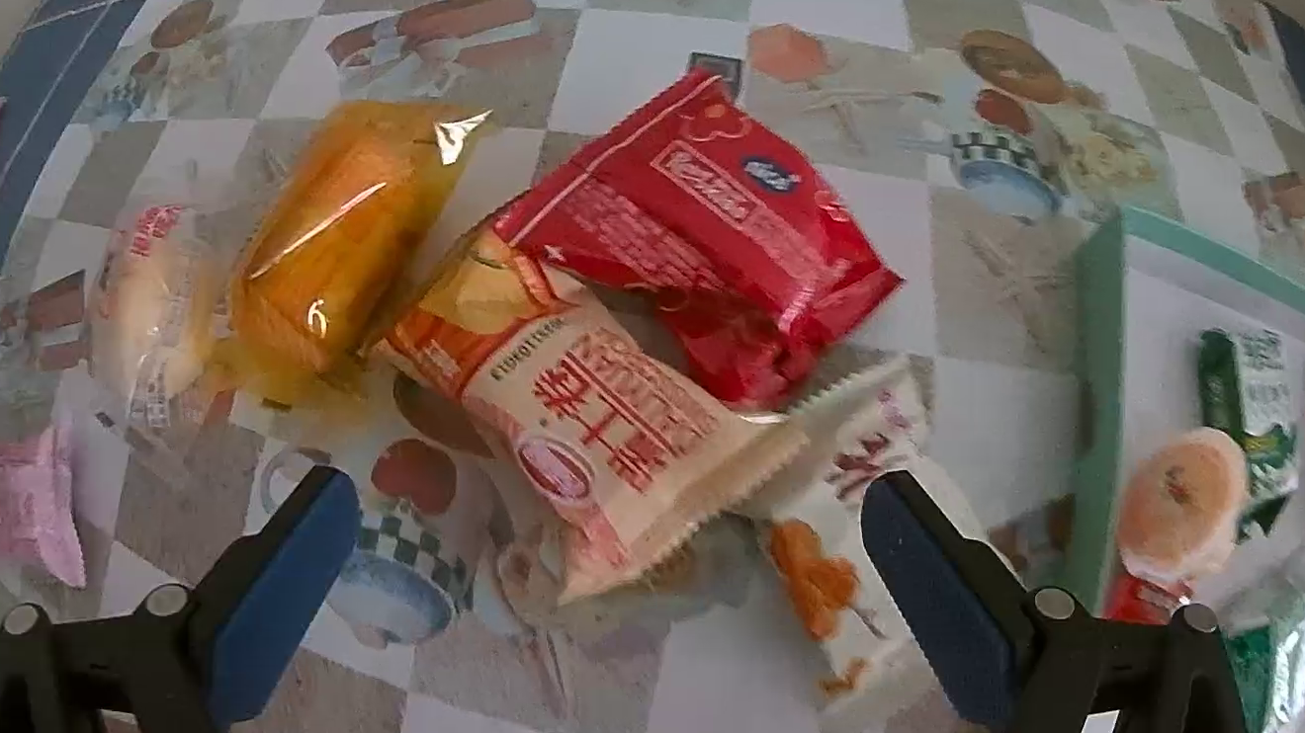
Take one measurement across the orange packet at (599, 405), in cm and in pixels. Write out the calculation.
Physical size ~ 9.0 cm
Endpoints: (471, 235), (693, 531)
Size in pixels = sqrt((693 - 471)**2 + (531 - 235)**2) = 370 px
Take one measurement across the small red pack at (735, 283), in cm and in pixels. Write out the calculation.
Physical size ~ 8.2 cm
Endpoints: (596, 138), (813, 364)
Size in pixels = sqrt((813 - 596)**2 + (364 - 138)**2) = 313 px
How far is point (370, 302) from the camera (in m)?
0.163
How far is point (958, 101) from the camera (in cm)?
19.4
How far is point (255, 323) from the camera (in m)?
0.140
